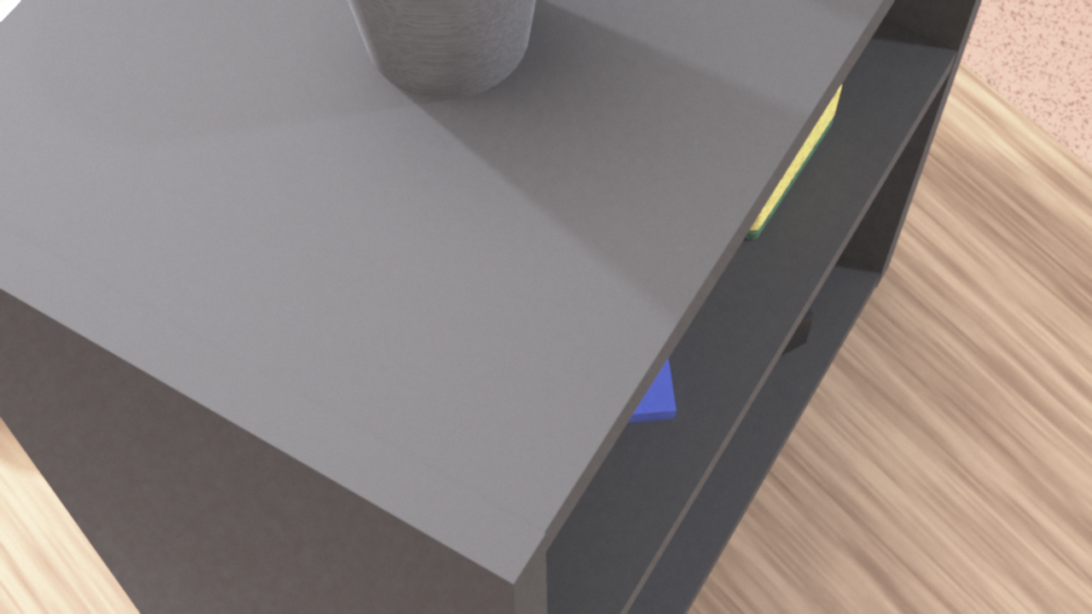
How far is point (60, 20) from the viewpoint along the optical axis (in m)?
0.464

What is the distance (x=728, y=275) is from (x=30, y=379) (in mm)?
273

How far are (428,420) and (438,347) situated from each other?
0.067ft

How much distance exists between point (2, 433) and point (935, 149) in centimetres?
51.7

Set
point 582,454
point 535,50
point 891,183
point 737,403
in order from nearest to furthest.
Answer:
point 582,454, point 535,50, point 737,403, point 891,183

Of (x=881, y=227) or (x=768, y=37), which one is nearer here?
(x=768, y=37)

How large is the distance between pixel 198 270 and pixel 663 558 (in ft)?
1.333

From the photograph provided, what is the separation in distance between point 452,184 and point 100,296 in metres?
0.095

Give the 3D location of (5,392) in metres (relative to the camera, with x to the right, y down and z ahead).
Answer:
(-0.170, 0.027, 0.520)

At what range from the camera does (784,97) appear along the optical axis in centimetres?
44.9

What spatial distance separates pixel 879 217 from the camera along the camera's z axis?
81.6 centimetres

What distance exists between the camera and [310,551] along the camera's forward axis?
0.467 metres

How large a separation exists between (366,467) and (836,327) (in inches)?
19.03

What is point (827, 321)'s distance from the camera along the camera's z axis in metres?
0.842

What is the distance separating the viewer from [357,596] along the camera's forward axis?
0.480m

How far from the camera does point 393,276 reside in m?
0.423

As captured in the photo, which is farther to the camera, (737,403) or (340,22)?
(737,403)

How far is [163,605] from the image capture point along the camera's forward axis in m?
0.685

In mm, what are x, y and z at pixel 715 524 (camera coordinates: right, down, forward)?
(81, 104, 790)

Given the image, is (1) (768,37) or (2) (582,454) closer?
(2) (582,454)

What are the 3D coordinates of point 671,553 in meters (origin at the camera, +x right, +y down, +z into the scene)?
(0.060, 0.117, 0.783)

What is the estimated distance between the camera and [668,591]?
0.774m

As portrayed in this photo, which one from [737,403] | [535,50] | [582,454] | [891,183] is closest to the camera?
[582,454]
